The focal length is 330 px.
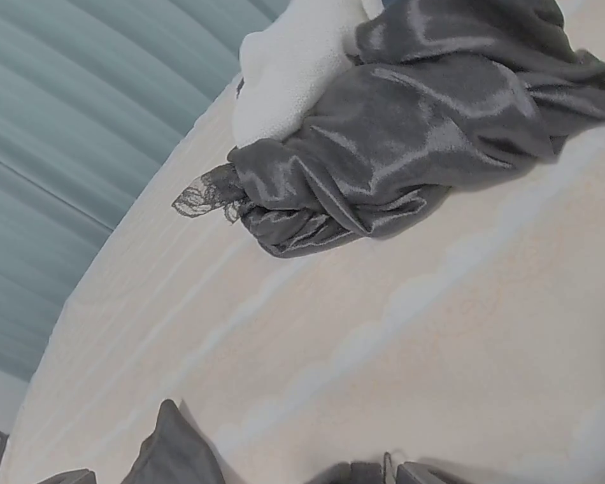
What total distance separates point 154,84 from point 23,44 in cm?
60.6

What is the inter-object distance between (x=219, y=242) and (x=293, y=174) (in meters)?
0.150

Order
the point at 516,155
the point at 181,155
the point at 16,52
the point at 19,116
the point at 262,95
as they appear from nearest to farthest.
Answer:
the point at 516,155 < the point at 262,95 < the point at 181,155 < the point at 16,52 < the point at 19,116

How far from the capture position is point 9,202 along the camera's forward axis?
1275 millimetres

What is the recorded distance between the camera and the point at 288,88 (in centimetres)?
21.0

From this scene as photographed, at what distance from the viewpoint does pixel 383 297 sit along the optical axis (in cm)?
14.3

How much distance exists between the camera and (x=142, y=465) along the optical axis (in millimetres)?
167

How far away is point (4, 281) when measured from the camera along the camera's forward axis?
144.5 cm

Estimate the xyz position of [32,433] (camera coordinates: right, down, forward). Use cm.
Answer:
(-59.7, 41.1, 49.8)

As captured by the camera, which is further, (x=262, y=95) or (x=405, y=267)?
(x=262, y=95)

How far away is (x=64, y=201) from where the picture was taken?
1375mm

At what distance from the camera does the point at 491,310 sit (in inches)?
4.26

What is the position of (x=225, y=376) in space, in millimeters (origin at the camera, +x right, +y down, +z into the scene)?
(-45, 79, 182)

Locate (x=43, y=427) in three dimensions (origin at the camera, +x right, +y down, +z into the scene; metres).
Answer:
(-0.499, 0.348, 0.449)

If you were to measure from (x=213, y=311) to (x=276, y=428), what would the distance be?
12.1 cm

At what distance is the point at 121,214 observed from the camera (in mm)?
1501

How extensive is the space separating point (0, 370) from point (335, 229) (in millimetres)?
2886

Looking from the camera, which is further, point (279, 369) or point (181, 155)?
point (181, 155)

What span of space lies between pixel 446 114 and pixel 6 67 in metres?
1.726

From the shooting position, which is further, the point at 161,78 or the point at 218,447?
the point at 161,78

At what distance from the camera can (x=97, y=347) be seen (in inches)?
17.20

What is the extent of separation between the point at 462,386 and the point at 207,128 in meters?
0.816

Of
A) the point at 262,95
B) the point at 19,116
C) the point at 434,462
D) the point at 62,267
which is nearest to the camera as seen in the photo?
the point at 434,462
